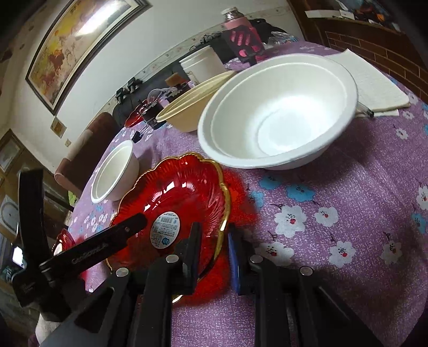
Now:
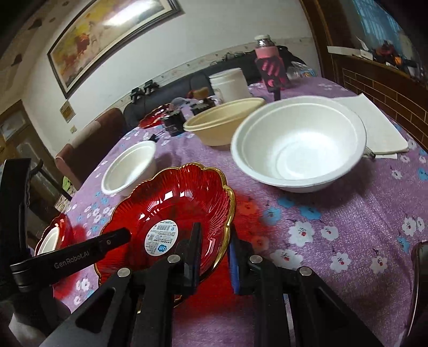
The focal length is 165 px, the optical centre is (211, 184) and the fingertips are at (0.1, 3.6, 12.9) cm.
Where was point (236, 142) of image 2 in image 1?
[203, 123]
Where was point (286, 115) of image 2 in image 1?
[259, 82]
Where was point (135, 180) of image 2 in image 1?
[116, 185]
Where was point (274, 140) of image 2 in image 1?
[250, 113]
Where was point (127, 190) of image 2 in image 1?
[115, 195]
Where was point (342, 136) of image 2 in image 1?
[328, 94]
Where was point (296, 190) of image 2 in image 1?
[277, 168]
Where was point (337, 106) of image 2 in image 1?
[317, 61]
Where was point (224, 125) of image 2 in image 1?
[192, 106]
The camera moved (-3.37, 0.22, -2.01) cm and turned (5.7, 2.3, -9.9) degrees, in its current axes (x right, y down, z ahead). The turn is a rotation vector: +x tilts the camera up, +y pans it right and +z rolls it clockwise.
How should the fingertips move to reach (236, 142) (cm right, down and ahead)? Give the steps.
In image 1: (203, 123)
Lens distortion: small
Corrected for the turn = (203, 123) rotated by (-5.7, -2.3, 9.9) degrees = (206, 140)
Parallax in x = 206 - 236 = -30 px
Pixels from centre = 206 - 211 = -5 px
Depth = (focal length × move right - pixels from centre × move ahead) / parallax = (165 × (-3.37) - (-5) × (-2.01)) / (-30) = (-556.05 - 10.05) / (-30) = -566.1 / (-30) = 18.9 cm
Right of the camera ≈ 3.0 cm
Down from the camera ≈ -5.0 cm
From the fingertips = (right, down, depth) - fingertips = (3.0, -5.0, 18.9) - (0.1, 3.6, 12.9) = (2.9, -8.6, 6.0) cm
Between the fingers? no
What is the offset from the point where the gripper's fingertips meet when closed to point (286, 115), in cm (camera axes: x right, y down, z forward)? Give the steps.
In image 1: (259, 82)
Lens distortion: too large to triangulate
Depth ≈ 19.6 cm
Right of the camera ≈ 10.4 cm
Down from the camera ≈ -9.5 cm
From the fingertips = (right, down, depth) - fingertips = (10.4, -9.5, 19.6) - (0.1, 3.6, 12.9) = (10.3, -13.1, 6.7) cm
Between the fingers? no
